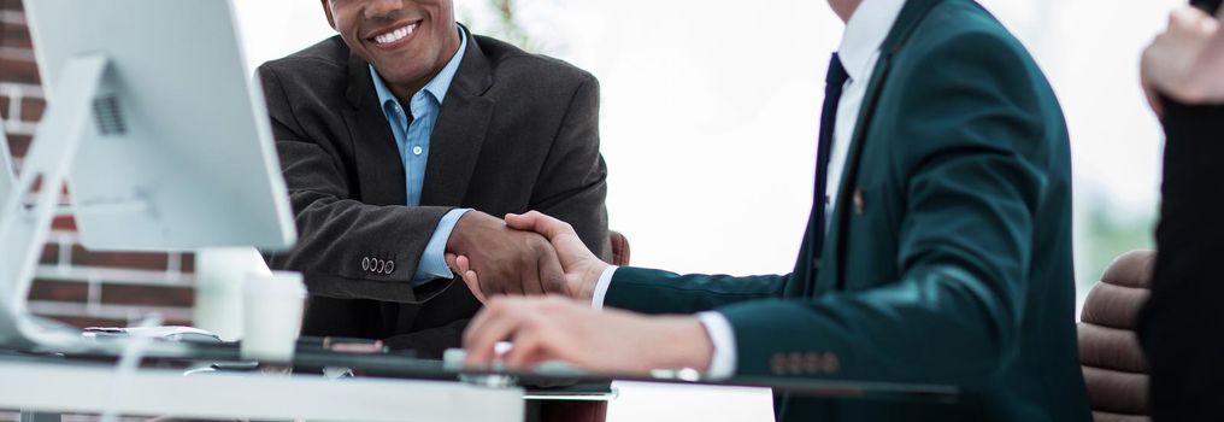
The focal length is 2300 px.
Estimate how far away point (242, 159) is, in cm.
208.1
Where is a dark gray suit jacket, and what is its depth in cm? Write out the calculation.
Position in the image: (469, 165)
Opposite edges: (271, 259), (596, 104)
Size in the image = √((596 - 271)² + (259 - 104)²) = 360 px
Real size ≈ 47.1 cm
Depth = focal length × real size / size in the image = 2300 × 47.1 / 360 = 300.9 cm
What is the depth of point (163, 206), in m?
2.15
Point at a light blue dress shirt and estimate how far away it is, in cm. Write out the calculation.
Position in the image: (422, 153)
Opposite edges: (431, 279), (460, 28)
Size in the image = √((460 - 431)² + (279 - 28)²) = 253 px
Real size ≈ 33.1 cm
Depth = focal length × real size / size in the image = 2300 × 33.1 / 253 = 300.9 cm
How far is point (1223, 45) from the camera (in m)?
1.95
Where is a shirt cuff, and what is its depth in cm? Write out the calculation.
Position in the image: (437, 251)
Opposite edges: (419, 285), (455, 209)
Size in the image = √((455 - 419)² + (285 - 209)²) = 84 px
Real size ≈ 9.9 cm
Depth = focal length × real size / size in the image = 2300 × 9.9 / 84 = 271.1 cm
